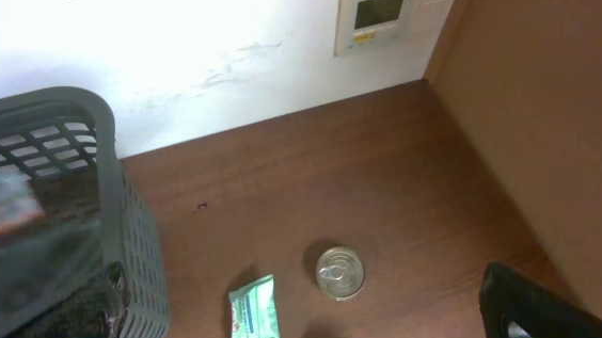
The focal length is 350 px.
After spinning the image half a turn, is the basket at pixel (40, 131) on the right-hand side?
yes
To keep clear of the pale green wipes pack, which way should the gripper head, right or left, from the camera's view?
right
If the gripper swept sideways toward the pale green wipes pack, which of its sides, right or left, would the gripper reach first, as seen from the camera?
right
